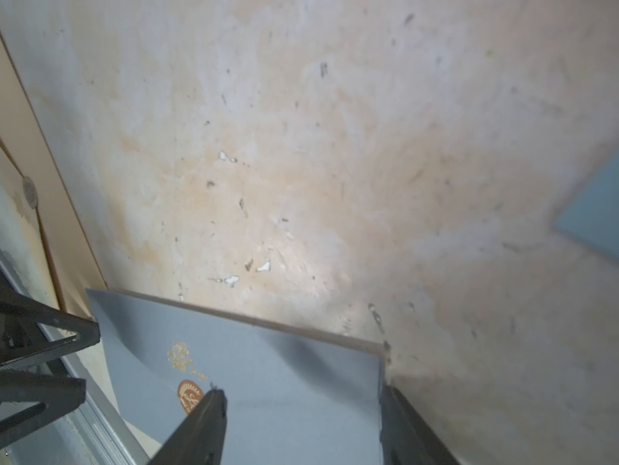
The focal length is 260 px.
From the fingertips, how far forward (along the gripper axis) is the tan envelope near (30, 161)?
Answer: About 15 centimeters.
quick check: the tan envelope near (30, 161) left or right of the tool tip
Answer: Left.
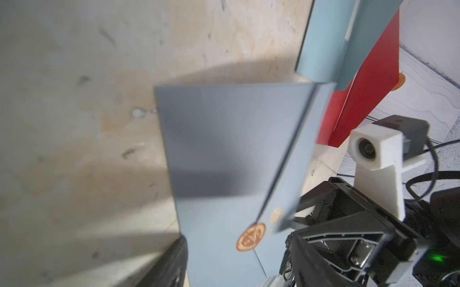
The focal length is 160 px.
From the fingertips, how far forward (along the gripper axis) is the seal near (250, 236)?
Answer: About 3 centimeters.
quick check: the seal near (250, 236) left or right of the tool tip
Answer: Right.
